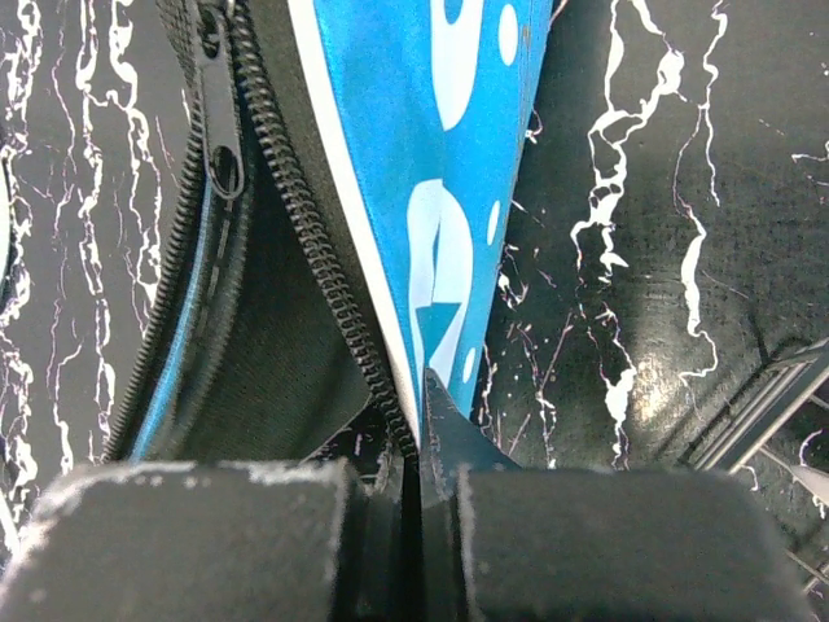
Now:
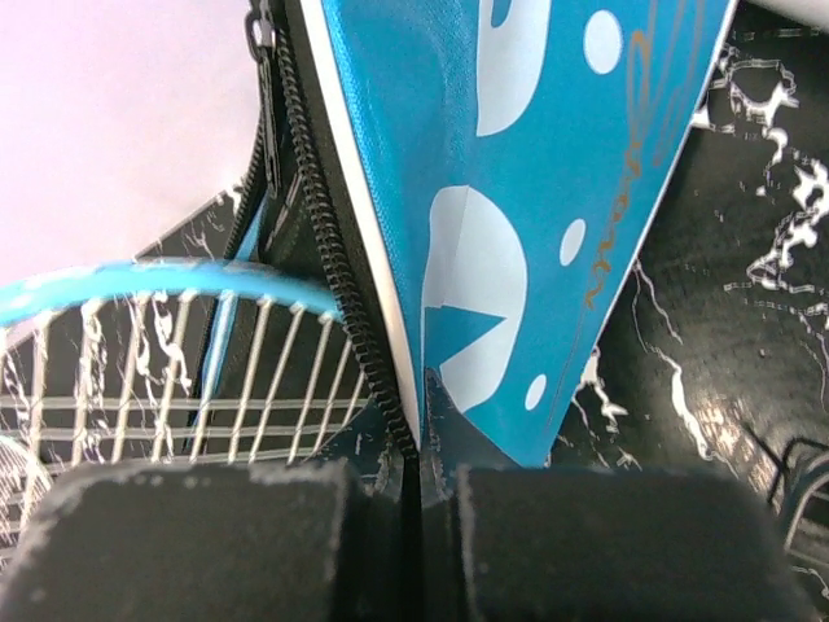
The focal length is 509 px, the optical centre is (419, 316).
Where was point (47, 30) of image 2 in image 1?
out of view
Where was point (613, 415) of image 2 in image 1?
[611, 265]
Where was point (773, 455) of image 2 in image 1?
[764, 349]
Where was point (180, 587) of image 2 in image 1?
on the gripper
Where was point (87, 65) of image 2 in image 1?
out of view
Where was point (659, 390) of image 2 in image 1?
[672, 251]
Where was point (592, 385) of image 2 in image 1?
[601, 227]
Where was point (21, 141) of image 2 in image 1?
out of view
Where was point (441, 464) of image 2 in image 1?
on the gripper
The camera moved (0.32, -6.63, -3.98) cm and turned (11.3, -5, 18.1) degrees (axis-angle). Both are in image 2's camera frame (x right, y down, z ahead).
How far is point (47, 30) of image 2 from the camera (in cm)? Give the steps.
Match in image 1: out of view, so can't triangulate
Depth by eye ≈ 25.3 cm
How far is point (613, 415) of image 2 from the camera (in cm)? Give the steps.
Match in image 1: (611, 265)
Lens distortion: small
Without the rotation = (611, 265) rotated by (-11.3, 5, -18.1) degrees = (650, 298)
Shift in y = 298 - 415 = -117 px
Pixels from centre = 298 - 316 = -18 px
Depth = (focal length * move down - pixels from centre * move ahead) / shift = (509 * (-6.63) - (-18) * (-3.98)) / (-117) = (-3374.67 - 71.64) / (-117) = -3446.31 / (-117) = 29.5 cm
